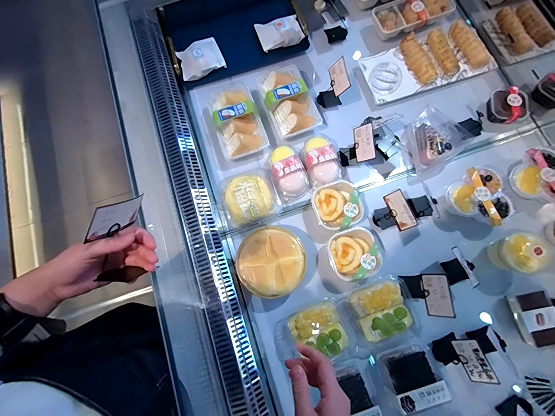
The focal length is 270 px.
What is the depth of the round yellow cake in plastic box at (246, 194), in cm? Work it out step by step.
Edge pixels: (222, 208), (275, 189)
Physical size ≈ 14.6 cm
Size in pixels = √((275 − 222)² + (208 − 189)²) = 56 px
Distance = focal length × physical size / size in pixels = 270 × 14.6 / 56 = 70.4 cm
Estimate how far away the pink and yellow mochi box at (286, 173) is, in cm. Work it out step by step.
Edge pixels: (277, 147), (299, 197)
Physical size ≈ 14.3 cm
Size in pixels = √((299 − 277)² + (197 − 147)²) = 55 px
Distance = focal length × physical size / size in pixels = 270 × 14.3 / 55 = 70.2 cm
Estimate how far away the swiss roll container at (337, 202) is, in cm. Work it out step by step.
Edge pixels: (315, 215), (361, 200)
Physical size ≈ 12.1 cm
Size in pixels = √((361 − 315)² + (215 − 200)²) = 48 px
Distance = focal length × physical size / size in pixels = 270 × 12.1 / 48 = 68.1 cm
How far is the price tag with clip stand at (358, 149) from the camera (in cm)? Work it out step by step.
Edge pixels: (338, 152), (374, 143)
Physical size ≈ 9.4 cm
Size in pixels = √((374 − 338)² + (152 − 143)²) = 37 px
Distance = focal length × physical size / size in pixels = 270 × 9.4 / 37 = 68.6 cm
